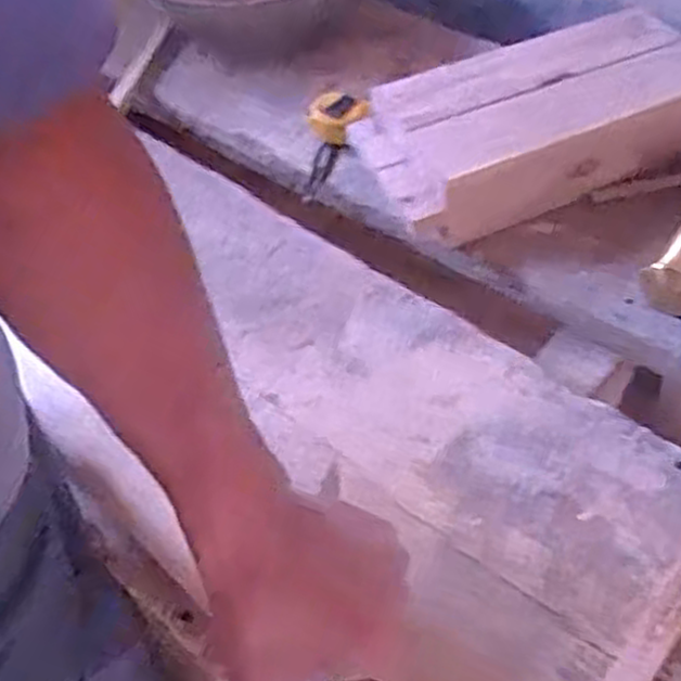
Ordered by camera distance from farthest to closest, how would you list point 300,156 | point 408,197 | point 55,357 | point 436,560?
point 300,156, point 408,197, point 436,560, point 55,357

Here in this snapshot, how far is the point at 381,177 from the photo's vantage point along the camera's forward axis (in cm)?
75.1

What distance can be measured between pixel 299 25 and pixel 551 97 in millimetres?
510

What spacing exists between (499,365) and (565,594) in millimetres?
190

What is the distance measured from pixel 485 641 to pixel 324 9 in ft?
2.911

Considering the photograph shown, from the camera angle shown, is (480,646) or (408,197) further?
(408,197)

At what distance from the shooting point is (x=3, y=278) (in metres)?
0.375

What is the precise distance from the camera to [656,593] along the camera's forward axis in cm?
49.9

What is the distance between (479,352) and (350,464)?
0.463ft

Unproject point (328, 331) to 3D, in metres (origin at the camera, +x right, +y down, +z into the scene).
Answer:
(-0.006, -0.009, 0.690)

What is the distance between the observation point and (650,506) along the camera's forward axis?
541mm

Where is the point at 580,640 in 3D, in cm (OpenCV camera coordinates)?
(14.6, 17.9, 49.3)

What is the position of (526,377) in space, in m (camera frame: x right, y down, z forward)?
(0.146, 0.028, 0.630)

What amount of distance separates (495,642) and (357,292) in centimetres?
32.0

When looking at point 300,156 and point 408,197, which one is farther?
point 300,156

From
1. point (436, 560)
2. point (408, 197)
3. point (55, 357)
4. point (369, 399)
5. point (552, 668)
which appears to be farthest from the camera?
point (408, 197)

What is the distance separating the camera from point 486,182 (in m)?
0.687

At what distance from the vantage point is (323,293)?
0.722m

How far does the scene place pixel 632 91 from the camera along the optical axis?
2.369ft

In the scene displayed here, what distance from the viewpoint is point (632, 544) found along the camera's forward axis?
0.525 metres

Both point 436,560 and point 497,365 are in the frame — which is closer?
point 436,560

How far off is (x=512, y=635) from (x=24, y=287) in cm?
33.6

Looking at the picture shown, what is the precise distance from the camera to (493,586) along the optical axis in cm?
52.5
